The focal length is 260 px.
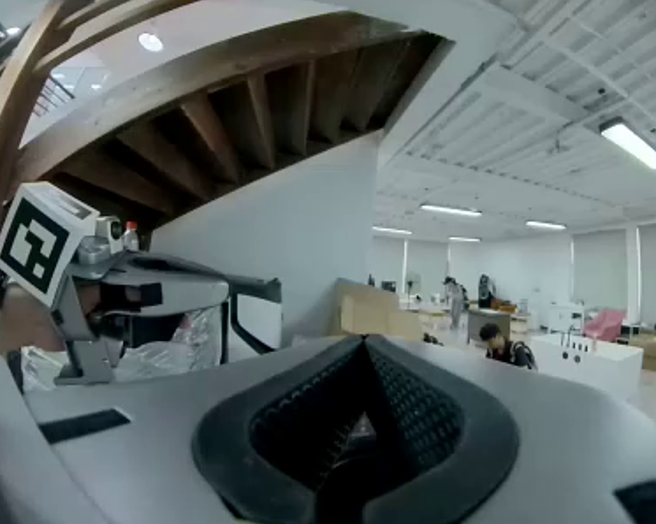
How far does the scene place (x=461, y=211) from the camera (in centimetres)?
406.3

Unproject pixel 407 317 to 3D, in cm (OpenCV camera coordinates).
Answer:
(51.9, 38.5, 176.4)

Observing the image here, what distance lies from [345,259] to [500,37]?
1903mm

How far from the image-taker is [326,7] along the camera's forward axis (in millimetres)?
822

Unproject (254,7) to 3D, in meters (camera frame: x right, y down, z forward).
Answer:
(-0.359, -1.017, 0.791)

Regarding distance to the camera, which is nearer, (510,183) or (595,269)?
(510,183)

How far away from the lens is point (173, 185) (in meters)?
1.689

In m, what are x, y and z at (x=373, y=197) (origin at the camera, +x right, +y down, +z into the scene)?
(0.398, -0.561, 2.278)

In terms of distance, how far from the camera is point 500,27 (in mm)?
729

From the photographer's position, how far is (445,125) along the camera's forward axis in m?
2.090

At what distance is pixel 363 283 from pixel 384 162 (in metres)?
1.321

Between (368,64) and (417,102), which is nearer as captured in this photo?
(368,64)

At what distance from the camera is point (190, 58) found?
779 mm

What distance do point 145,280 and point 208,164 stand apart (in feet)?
5.443

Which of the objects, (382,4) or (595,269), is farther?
(595,269)

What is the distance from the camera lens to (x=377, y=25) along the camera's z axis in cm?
85.1

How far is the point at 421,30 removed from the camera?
2.894 feet

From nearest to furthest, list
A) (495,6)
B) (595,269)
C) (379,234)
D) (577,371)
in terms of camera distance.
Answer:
(495,6), (577,371), (595,269), (379,234)

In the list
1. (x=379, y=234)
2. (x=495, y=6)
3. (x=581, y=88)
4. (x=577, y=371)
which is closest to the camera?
(x=495, y=6)

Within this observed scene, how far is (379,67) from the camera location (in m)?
1.237

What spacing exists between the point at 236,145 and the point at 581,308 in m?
6.564

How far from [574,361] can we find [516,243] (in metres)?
3.523

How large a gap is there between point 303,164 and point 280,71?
1073mm
